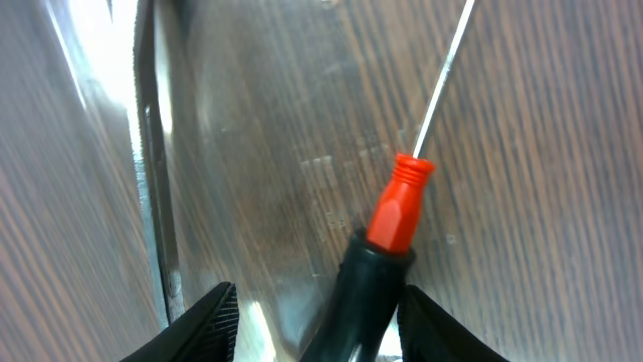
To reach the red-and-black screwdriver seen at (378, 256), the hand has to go right.
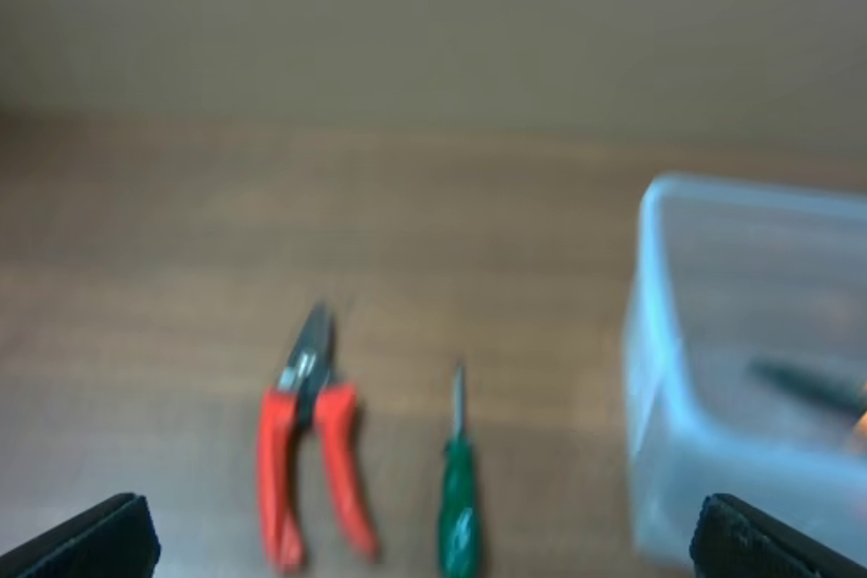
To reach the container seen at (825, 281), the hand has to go right.
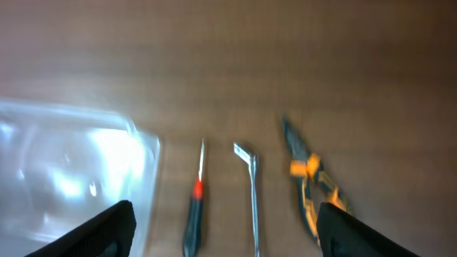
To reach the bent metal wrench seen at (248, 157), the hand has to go right.
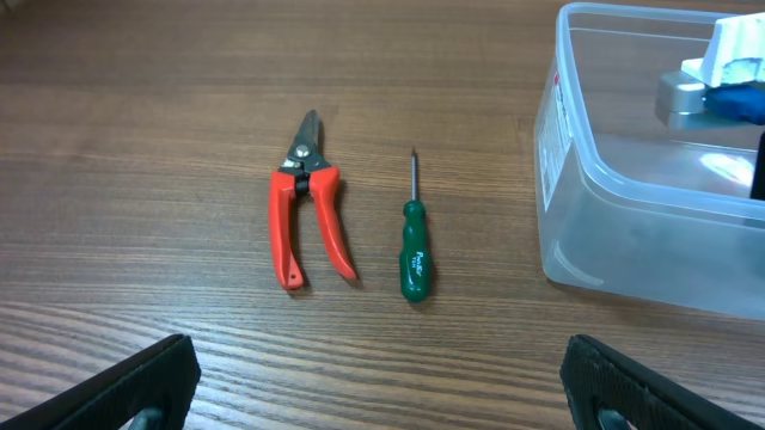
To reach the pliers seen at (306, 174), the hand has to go left.
